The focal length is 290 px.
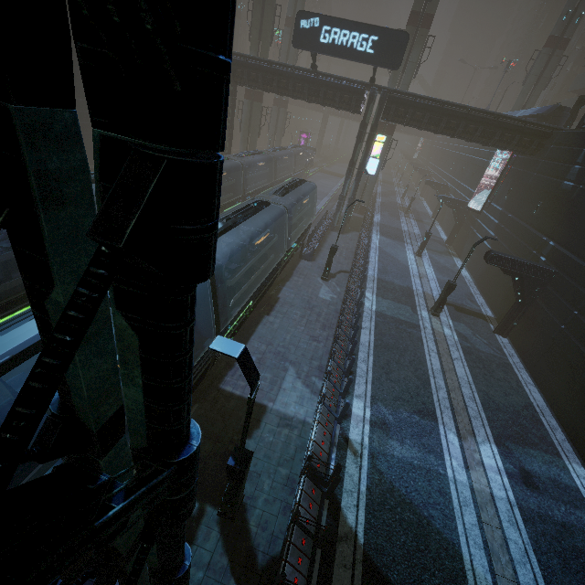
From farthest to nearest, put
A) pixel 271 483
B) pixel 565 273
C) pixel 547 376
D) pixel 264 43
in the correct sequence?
pixel 264 43 > pixel 565 273 > pixel 547 376 > pixel 271 483

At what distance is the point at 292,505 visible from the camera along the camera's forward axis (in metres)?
8.11

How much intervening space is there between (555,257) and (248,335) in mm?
17819

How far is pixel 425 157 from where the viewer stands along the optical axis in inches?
2869

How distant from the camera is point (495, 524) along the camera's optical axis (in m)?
9.00

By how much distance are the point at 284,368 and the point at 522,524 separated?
9186mm

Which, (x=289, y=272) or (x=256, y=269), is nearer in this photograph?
(x=256, y=269)

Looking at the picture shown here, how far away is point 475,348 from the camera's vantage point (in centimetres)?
1695

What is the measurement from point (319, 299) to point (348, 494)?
10698mm

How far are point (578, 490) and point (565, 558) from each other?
3109 millimetres

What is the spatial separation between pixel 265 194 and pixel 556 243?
24.8 meters

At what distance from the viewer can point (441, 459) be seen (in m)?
10.5

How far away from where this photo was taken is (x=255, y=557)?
23.6 feet

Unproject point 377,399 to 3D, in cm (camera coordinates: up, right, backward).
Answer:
(-447, 352, -1218)

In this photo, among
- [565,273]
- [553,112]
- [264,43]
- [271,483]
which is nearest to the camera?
[271,483]

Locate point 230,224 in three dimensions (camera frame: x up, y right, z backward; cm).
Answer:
(260, -235, -1115)

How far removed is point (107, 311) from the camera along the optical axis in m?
2.25

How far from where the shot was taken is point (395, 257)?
88.0 feet

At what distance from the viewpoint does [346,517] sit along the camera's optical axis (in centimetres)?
831

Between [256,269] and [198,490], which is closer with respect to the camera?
[198,490]

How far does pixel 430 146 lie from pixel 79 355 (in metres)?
84.2

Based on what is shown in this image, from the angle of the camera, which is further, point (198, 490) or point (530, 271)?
point (530, 271)

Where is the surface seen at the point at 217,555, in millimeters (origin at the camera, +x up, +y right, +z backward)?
(-6345, -1821, -7062)
